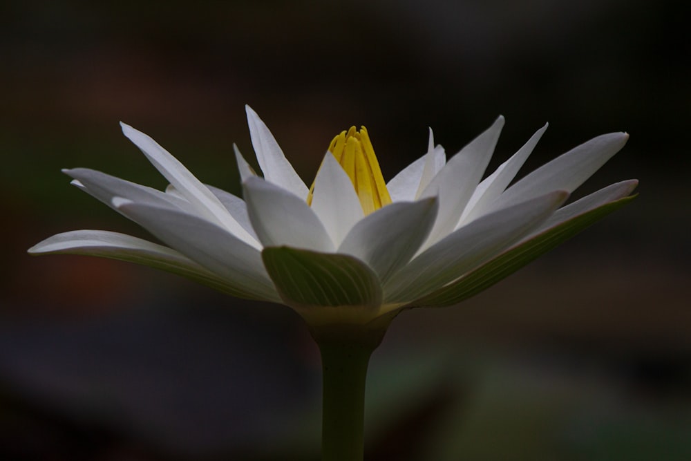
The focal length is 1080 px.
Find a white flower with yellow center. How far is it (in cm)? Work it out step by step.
Pixel: (352, 223)
Edge pixels: (33, 248), (626, 198)
Size in the image = √((626 − 33)² + (248 − 198)²) = 595 px
Actual size ≈ 10.7 cm
Depth = focal length × actual size / size in the image = 1080 × 10.7 / 595 = 19.4 cm
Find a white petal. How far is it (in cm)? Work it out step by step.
Pixel: (134, 255)
Edge pixels: (32, 247), (256, 296)
Size in the image = √((256 − 32)² + (296 − 247)²) = 229 px
Actual size ≈ 4.3 cm
Depth = focal length × actual size / size in the image = 1080 × 4.3 / 229 = 20.3 cm
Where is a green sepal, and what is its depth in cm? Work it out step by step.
Pixel: (516, 258)
Edge pixels: (410, 305), (634, 195)
Size in the image = √((634 − 410)² + (305 − 195)²) = 250 px
Actual size ≈ 4.5 cm
Depth = focal length × actual size / size in the image = 1080 × 4.5 / 250 = 19.4 cm
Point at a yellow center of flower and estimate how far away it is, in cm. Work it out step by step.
Pixel: (360, 168)
Edge pixels: (343, 131), (376, 209)
Size in the image = √((376 − 343)² + (209 − 131)²) = 85 px
Actual size ≈ 1.7 cm
Depth = focal length × actual size / size in the image = 1080 × 1.7 / 85 = 21.6 cm
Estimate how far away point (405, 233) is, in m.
0.182
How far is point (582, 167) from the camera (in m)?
0.195
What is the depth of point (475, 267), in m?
0.196
